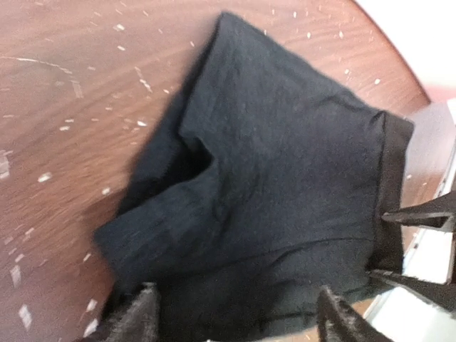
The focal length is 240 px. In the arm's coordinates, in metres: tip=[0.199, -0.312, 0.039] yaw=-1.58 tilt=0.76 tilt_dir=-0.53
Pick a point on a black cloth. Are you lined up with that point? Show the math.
Black cloth: pixel (266, 178)
Where the gripper would land if lowered vertically: (214, 285)
Gap right in the image ≈ 0.031 m
Gap up in the image ≈ 0.060 m
Image right, in the arm's axes = (cos(yaw), sin(yaw)) = (cos(-1.58), sin(-1.58)) = (-0.009, -1.000)
Image up, in the arm's axes = (-sin(yaw), cos(yaw)) = (1.000, -0.009)
Move = gap right × image right + gap up × image up = 0.031 × (-0.009, -1.000) + 0.060 × (1.000, -0.009) = (0.060, -0.032) m
Target = tip + move = (0.199, -0.312) + (0.060, -0.032) = (0.259, -0.344) m
Length of the move = √(0.060² + (-0.032)²) = 0.068 m
Lined up (within 0.02 m)? 0.068 ≥ 0.02, so no
